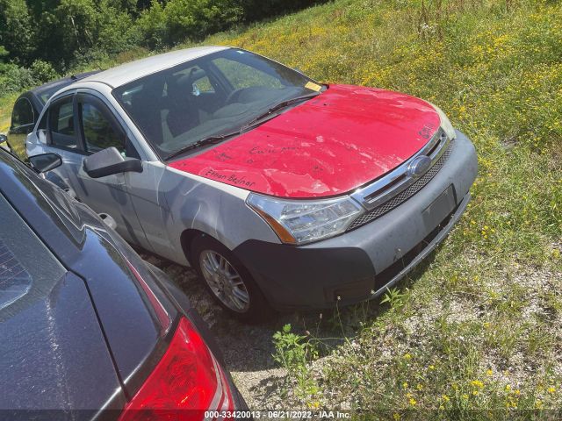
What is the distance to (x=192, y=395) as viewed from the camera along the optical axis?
3.98 feet

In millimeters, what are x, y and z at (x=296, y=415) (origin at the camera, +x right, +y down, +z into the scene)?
(76, 1010, 2277)

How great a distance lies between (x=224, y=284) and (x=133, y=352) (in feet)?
5.56

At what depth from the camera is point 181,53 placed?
13.3 ft

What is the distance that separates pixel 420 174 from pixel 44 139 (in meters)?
3.60

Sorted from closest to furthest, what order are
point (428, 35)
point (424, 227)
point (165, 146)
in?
point (424, 227) < point (165, 146) < point (428, 35)

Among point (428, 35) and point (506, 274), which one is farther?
point (428, 35)

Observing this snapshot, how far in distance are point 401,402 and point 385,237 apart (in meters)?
0.79

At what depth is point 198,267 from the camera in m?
3.05

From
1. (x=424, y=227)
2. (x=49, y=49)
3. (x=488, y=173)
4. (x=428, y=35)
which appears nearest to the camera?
(x=424, y=227)

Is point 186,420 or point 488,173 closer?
point 186,420

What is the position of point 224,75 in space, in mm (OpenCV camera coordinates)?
(-481, -1146, 3932)

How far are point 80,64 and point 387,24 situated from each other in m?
41.2

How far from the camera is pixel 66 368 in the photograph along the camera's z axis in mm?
1143

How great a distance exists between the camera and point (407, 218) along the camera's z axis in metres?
2.48

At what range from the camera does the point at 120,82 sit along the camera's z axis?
11.4ft

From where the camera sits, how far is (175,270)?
3.88 meters

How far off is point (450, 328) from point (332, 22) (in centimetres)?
1240

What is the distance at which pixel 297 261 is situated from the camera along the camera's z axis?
233 cm

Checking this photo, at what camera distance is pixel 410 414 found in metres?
2.08

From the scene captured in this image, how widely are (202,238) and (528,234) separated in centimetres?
211

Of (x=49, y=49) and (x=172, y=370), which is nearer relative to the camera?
(x=172, y=370)

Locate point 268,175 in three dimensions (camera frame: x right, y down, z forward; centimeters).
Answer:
(-7, -19, 255)
